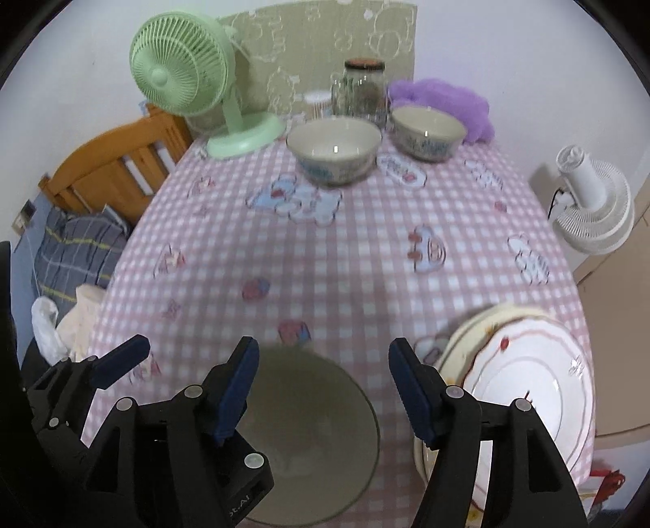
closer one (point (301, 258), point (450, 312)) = Point (450, 312).
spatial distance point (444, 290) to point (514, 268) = 11.6cm.
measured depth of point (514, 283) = 23.9cm.
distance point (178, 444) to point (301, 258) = 24.1cm.
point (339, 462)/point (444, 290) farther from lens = Point (444, 290).
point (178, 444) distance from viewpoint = 5.1cm.
